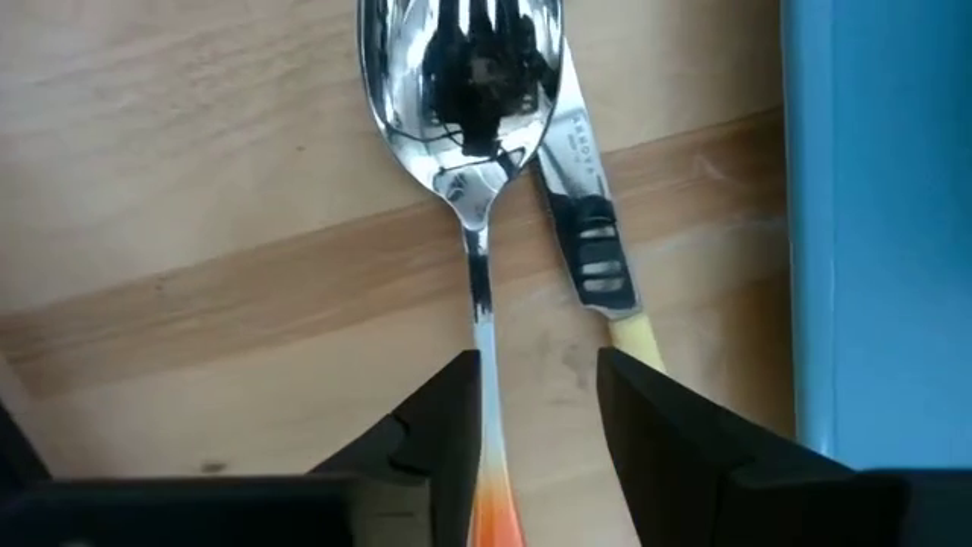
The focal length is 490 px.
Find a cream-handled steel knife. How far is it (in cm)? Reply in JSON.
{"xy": [571, 177], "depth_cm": 12.0}
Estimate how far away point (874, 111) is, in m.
0.127
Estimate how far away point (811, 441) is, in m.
0.145
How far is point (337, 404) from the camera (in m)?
0.136
